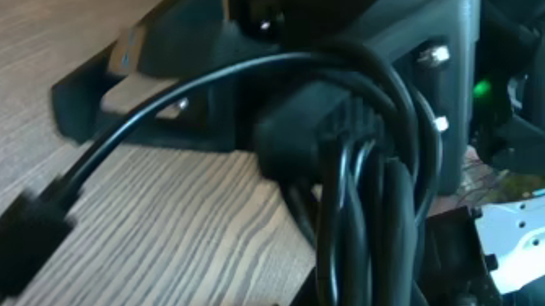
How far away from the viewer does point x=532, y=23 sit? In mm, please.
229 mm
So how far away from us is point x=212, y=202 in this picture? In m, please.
0.467 m
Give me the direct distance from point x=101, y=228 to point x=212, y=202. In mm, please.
109 mm
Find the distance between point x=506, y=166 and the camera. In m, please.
0.270 m
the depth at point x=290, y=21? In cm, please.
18.7 cm
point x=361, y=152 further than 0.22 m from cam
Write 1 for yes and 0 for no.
0
